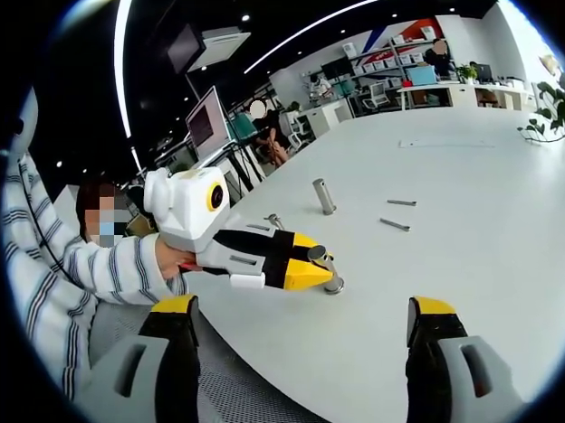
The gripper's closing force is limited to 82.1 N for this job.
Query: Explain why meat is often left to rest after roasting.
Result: Resting lets the juices settle back through the meat, so less runs out when it is carved.
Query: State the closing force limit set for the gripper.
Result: The closing force is limited to 82.1 N.
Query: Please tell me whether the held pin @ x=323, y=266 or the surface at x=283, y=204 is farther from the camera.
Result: The more distant is the surface at x=283, y=204.
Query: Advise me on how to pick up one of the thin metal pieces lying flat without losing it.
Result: Line the fingertips up across its middle, close them gently, and lift slowly so it doesn't roll or slip.
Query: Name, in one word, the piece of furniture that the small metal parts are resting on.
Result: Table
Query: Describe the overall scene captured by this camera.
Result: A person in a striped top works a hand-held gripper with yellow tips at a large pale table in an open office. Several small metal parts are on the table, some upright and some lying flat. Desks, shelves, screens and other people can be seen in the background.
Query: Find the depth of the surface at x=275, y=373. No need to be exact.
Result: The depth is 15 centimetres.
